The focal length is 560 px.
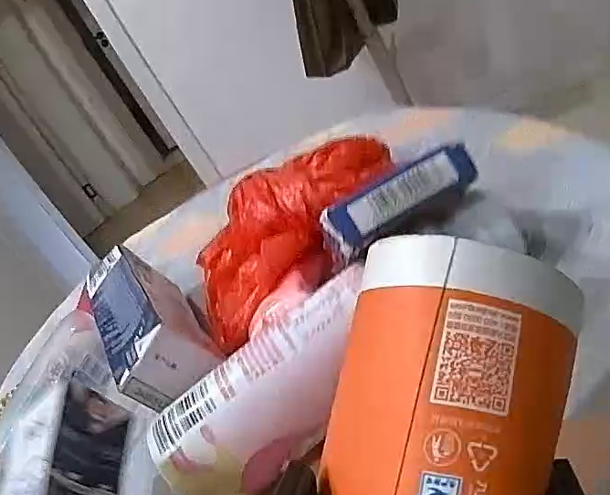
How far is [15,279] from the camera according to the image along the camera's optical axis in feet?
6.270

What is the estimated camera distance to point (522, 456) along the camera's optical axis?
0.084 metres

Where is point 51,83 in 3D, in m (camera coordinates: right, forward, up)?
(-1.501, 2.948, 0.980)

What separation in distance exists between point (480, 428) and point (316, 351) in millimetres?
116

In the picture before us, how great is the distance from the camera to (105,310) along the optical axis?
0.952ft

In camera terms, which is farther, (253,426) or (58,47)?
(58,47)

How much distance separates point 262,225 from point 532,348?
216 mm

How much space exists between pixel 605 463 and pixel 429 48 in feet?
5.790

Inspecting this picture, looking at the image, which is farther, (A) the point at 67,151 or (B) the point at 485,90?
(A) the point at 67,151

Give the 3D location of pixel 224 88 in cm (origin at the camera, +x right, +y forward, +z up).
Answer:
(-27.6, 177.2, 51.7)

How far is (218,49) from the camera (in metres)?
1.697

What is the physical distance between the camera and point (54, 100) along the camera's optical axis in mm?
2992

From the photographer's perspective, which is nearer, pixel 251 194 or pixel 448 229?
pixel 448 229

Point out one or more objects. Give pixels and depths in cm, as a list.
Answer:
- pink bottle (261, 397): 19.4 cm
- orange canister (444, 479): 8.2 cm
- red plastic bag (279, 224): 28.8 cm
- blue carton (133, 324): 25.8 cm
- blue box (407, 196): 20.1 cm

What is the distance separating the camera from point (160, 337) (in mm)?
241

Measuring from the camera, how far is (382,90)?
178.0 centimetres

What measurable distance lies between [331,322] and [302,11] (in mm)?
1313

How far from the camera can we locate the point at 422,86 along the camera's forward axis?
5.918 ft
